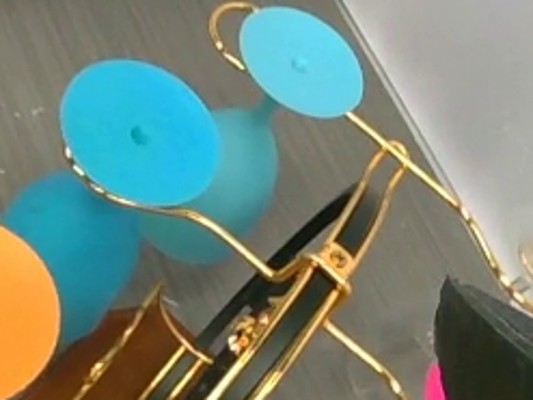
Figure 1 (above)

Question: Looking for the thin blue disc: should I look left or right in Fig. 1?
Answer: left

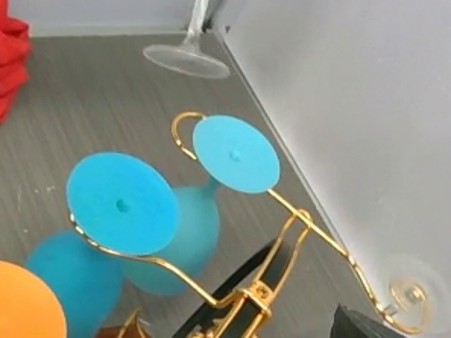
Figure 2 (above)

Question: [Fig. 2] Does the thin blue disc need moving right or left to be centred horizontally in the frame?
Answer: right

